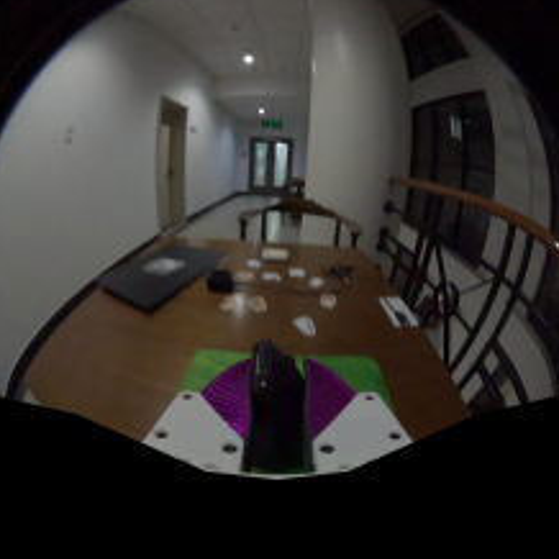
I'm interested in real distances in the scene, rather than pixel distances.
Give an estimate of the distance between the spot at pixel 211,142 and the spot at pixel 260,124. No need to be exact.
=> 97 in or so.
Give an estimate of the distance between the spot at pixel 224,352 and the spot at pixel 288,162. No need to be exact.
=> 256 in or so.
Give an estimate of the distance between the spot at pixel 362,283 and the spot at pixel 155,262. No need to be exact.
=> 20 in or so.
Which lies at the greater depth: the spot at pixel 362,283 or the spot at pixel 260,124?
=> The spot at pixel 260,124, by depth.
